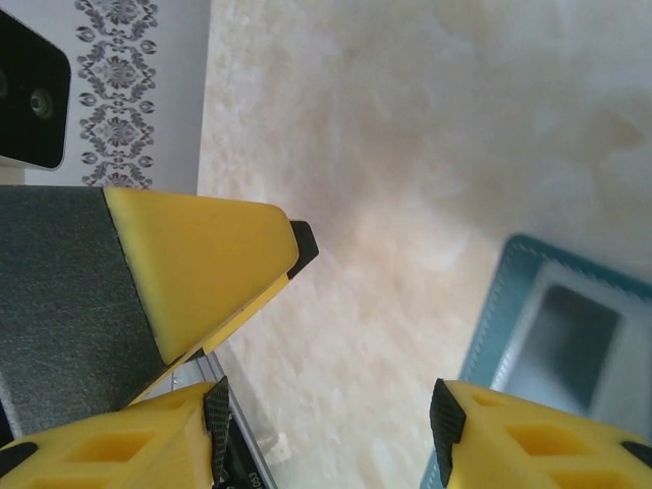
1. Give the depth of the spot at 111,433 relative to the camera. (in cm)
7.0 cm.
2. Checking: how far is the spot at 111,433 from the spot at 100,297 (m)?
0.024 m.
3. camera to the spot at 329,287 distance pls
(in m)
0.206 m.
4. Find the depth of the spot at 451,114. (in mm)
134 mm.
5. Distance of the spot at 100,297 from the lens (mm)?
73 mm.
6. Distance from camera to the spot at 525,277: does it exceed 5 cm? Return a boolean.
True
